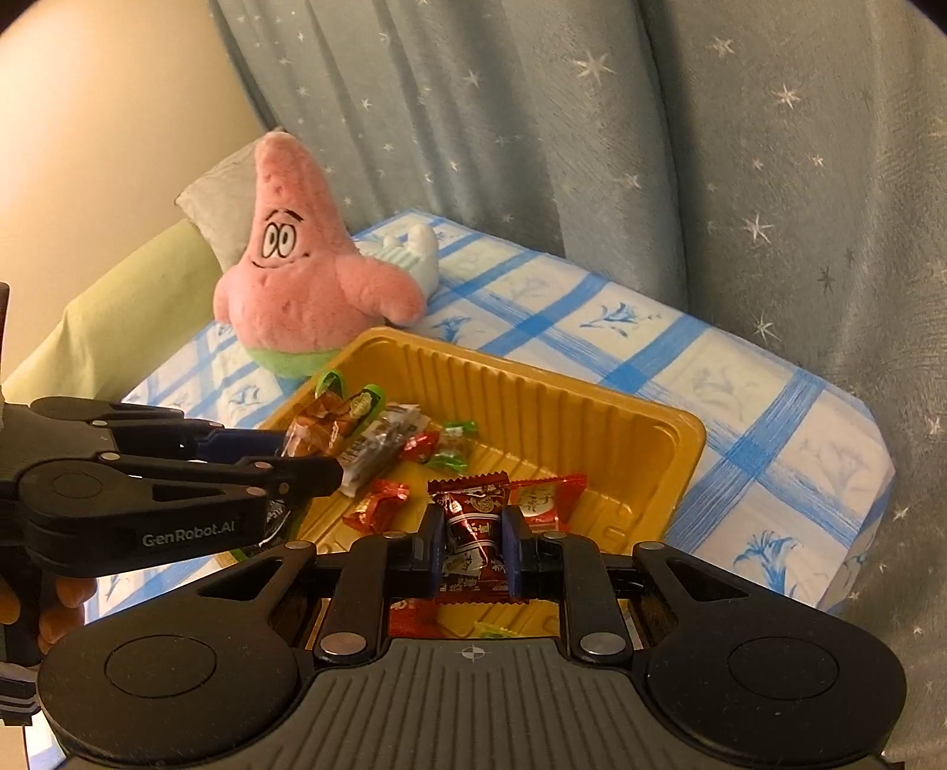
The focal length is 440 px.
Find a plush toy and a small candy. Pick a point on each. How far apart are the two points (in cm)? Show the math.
Plush toy: pixel (300, 292), depth ~ 35.1 cm
Small candy: pixel (386, 498), depth ~ 29.3 cm
Gap in the image plane ~ 18.3 cm
Depth gap = 35.1 - 29.3 = 5.8 cm
Distance = sqrt(gap in the image plane**2 + depth gap**2) = sqrt(18.3**2 + 5.8**2) = 19.2 cm
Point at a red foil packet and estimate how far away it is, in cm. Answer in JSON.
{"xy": [474, 573], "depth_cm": 12.6}
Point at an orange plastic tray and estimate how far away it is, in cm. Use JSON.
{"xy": [544, 423], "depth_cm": 27.3}
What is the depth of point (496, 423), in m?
0.30
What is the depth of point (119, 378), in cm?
115.4
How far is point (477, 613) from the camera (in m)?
0.23
